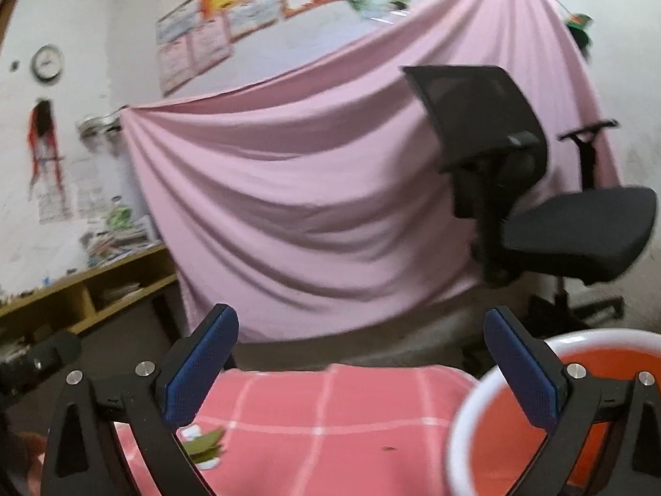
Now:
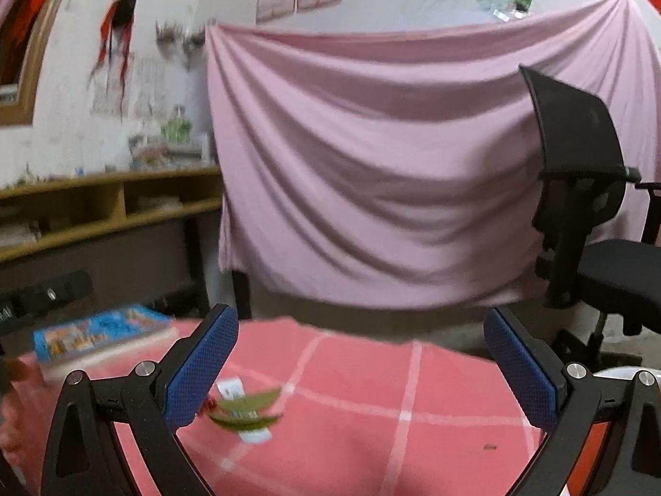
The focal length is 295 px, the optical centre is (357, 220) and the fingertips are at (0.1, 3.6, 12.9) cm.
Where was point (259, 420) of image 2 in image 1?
[210, 452]
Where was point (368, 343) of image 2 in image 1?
[291, 377]
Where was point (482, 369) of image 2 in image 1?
[390, 380]
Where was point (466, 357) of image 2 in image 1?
[376, 371]
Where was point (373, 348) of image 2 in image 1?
[294, 380]
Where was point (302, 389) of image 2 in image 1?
[241, 423]
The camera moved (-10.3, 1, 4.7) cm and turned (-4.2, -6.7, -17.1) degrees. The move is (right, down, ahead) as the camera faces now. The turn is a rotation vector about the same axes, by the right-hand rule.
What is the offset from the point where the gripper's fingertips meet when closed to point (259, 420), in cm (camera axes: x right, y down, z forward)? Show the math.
Match in image 1: (210, 452)
Lens distortion: too large to triangulate
Estimated depth: about 18.2 cm
Right of the camera: about -7.7 cm
Down from the camera: about 15.6 cm
From the fingertips = (right, down, depth) - fingertips = (-7.7, 15.6, 18.2) - (0.1, 3.6, 12.9) = (-7.8, 12.0, 5.3) cm
Between the fingers? no
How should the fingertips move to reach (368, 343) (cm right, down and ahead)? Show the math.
Match in image 1: (291, 377)
Lens distortion: too large to triangulate
Estimated depth: about 29.6 cm
Right of the camera: about 1.2 cm
Down from the camera: about 13.2 cm
From the fingertips = (right, down, depth) - fingertips = (1.2, 13.2, 29.6) - (0.1, 3.6, 12.9) = (1.1, 9.6, 16.7) cm
Between the fingers? no
